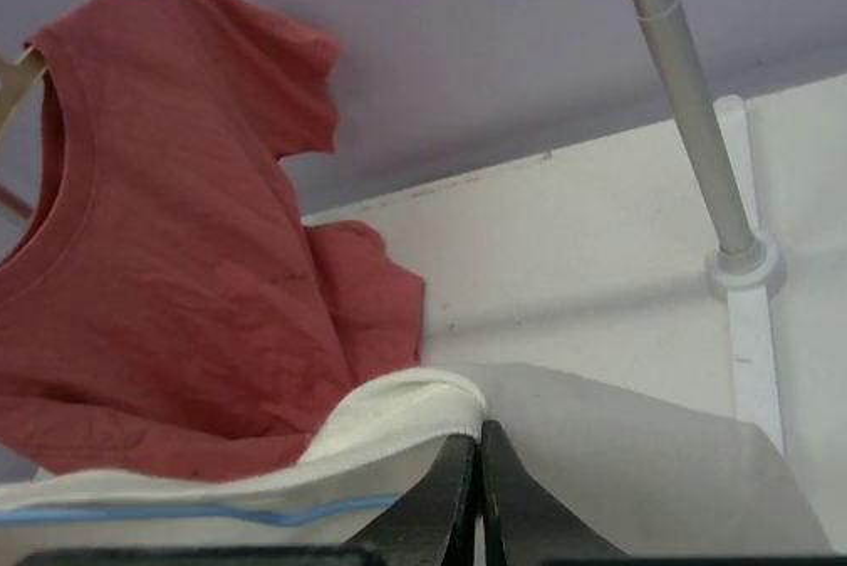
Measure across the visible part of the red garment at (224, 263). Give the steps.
Real span ≈ 31.9 cm
Endpoints: (40, 194), (417, 336)
Span in pixels = √((417 - 40)² + (336 - 194)²) = 403 px
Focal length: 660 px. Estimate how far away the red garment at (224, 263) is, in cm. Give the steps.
Distance from the camera = focal length × real span / span in pixels = 660 × 31.9 / 403 = 52.2 cm
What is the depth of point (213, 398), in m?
0.560
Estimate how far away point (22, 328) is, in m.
0.421
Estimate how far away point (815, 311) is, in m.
0.494
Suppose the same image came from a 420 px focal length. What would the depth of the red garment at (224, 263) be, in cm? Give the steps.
Distance from the camera = focal length × real span / span in pixels = 420 × 31.9 / 403 = 33.2 cm
